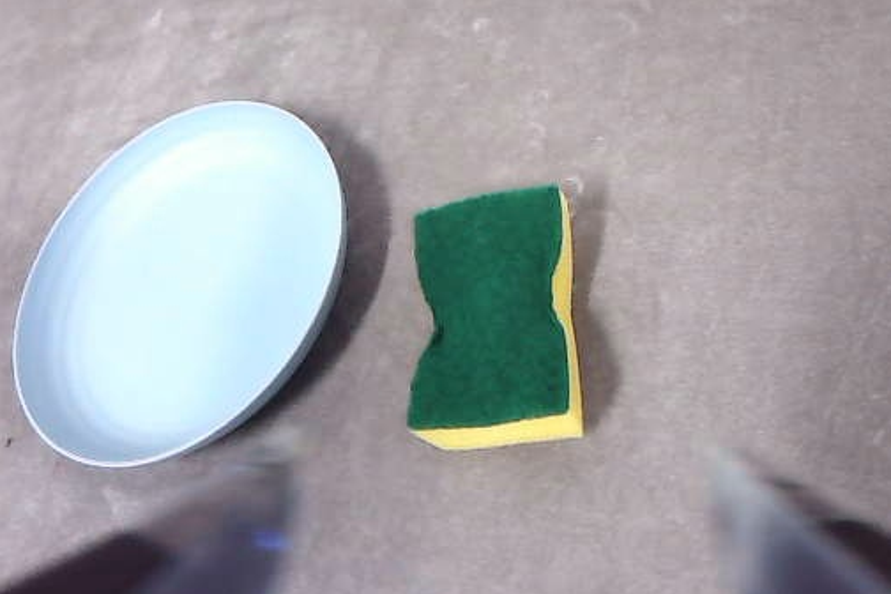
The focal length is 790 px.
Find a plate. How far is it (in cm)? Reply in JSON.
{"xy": [184, 281], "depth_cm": 42.1}
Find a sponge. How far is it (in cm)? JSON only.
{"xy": [497, 315], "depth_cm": 31.1}
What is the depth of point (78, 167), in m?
0.50
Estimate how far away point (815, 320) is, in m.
0.30
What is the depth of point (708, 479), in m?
0.29
